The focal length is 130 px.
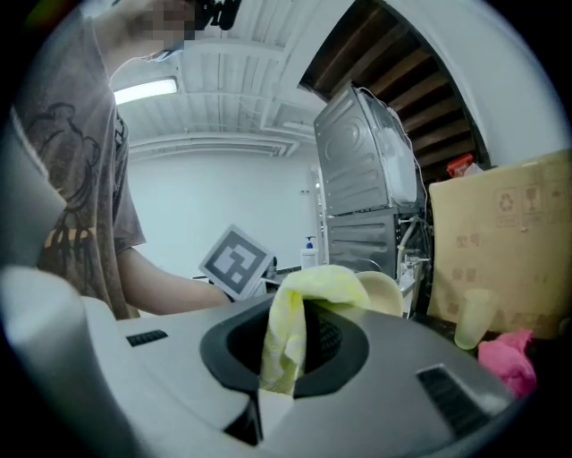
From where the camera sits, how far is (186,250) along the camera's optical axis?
5.876 feet

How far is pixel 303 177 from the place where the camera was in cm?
255.1

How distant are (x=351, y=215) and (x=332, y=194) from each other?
0.692ft

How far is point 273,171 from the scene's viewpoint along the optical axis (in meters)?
2.34

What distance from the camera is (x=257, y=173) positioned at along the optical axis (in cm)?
224.5

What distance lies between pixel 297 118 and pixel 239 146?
3.420 ft

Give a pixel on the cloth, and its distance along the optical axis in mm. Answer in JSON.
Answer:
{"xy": [290, 326], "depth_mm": 68}

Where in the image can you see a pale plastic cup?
[471, 318]

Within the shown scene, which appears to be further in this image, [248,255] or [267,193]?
[267,193]

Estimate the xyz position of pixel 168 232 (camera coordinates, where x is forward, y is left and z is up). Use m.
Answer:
(1.701, 1.832, -0.091)

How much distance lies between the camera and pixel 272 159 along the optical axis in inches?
92.39

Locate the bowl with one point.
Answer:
(386, 291)

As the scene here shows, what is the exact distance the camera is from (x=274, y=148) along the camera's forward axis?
2251 millimetres

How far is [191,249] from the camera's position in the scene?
1.82 metres

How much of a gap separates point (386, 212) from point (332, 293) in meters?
0.65

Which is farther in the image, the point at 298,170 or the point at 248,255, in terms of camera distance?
the point at 298,170

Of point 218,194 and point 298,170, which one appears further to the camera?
point 298,170

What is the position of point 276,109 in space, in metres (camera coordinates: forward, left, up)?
(1.421, 0.127, 1.511)

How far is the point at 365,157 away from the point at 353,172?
0.11 meters

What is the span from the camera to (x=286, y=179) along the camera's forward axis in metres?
2.43
